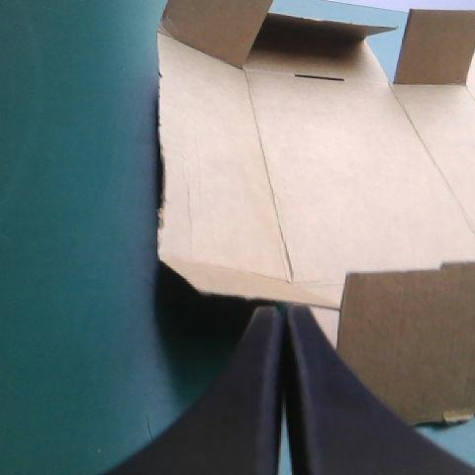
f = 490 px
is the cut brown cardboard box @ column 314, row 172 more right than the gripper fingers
Yes
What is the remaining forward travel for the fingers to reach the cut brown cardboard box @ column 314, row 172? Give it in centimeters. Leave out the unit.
32.5
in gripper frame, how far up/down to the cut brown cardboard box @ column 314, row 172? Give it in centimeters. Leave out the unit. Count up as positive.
-5.0
